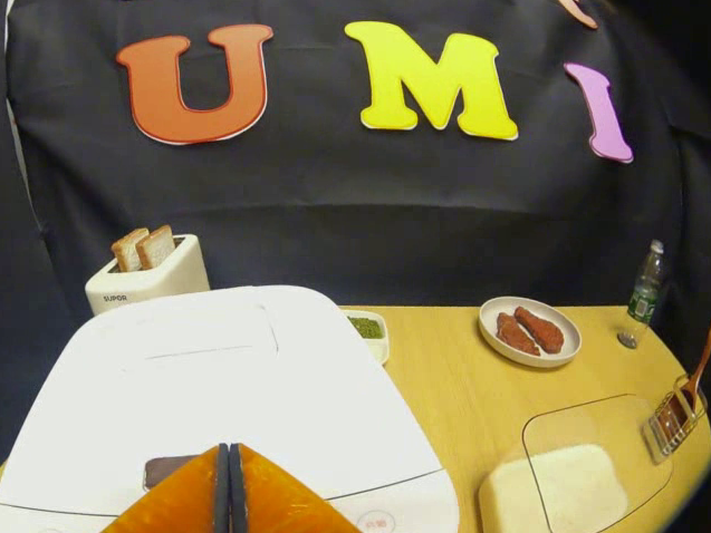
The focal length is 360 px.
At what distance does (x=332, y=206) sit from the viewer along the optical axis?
27.09 inches

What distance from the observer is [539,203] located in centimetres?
72.2

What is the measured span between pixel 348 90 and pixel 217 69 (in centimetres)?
25.3

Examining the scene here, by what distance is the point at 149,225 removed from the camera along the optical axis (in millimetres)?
617

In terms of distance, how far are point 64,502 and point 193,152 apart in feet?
2.17

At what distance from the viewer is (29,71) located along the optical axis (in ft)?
1.33

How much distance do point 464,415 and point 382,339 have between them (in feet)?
0.63

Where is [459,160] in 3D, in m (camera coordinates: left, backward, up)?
(-0.226, -0.688, 0.247)

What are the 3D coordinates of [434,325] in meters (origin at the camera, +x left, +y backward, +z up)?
(-0.145, -0.617, -0.112)

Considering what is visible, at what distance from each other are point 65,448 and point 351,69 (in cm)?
75.5

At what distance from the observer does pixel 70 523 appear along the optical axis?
0.08 m

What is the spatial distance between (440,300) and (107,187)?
2.463 feet

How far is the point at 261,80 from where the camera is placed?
0.58m

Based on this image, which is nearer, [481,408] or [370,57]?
[481,408]

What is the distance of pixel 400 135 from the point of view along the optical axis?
66.3 cm

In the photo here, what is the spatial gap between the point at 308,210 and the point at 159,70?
17.43 inches

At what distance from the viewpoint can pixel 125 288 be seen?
1.128 ft

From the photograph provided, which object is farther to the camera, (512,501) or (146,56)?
(146,56)

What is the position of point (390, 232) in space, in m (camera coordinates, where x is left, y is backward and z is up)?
(-0.072, -0.719, 0.078)

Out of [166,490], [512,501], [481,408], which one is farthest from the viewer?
[481,408]

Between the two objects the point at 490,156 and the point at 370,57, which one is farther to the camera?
the point at 490,156

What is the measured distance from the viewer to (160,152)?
1.903ft

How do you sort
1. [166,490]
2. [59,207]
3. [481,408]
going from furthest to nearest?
[59,207] > [481,408] > [166,490]
